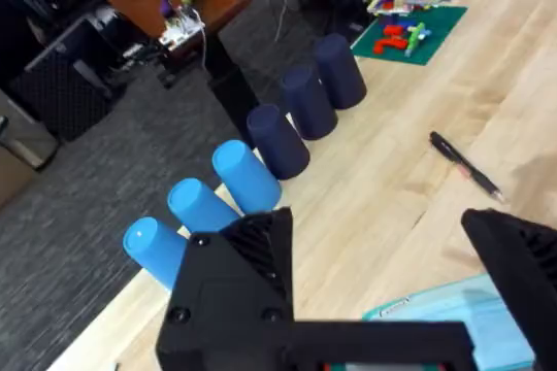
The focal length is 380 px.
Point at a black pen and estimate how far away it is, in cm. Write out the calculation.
Pixel: (441, 144)
Endpoints: (430, 134), (504, 202)
Apparent size = sqrt((504 - 430)^2 + (202 - 134)^2) = 100 px
Physical size: about 13.5 cm
Distance = focal length * physical size / apparent size = 380 * 13.5 / 100 = 51.3 cm
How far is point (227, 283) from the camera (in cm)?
11.7
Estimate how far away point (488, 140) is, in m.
0.502
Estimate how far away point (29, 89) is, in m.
2.613
